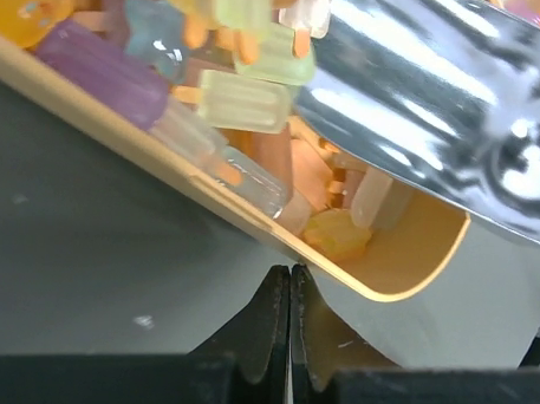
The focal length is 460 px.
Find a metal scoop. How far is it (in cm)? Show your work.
Position in the image: (487, 112)
Edges: (446, 200), (530, 24)
Span in the image = √((530 − 446)² + (200 − 24)²) = 195 px
Real span ≈ 5.7 cm
Distance = focal length × real span ÷ span in the image = 460 × 5.7 ÷ 195 = 13.4 cm
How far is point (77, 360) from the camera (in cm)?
3.4
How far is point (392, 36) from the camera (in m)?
0.133
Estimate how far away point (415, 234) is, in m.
0.173
